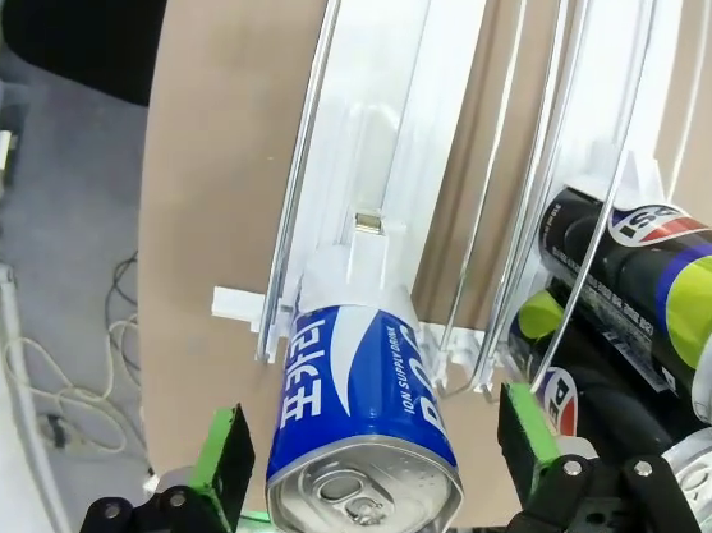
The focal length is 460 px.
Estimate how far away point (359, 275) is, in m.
0.181
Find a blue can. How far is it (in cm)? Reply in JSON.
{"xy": [364, 483], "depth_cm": 10.7}
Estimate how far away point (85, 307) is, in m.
1.191
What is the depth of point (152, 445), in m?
0.284
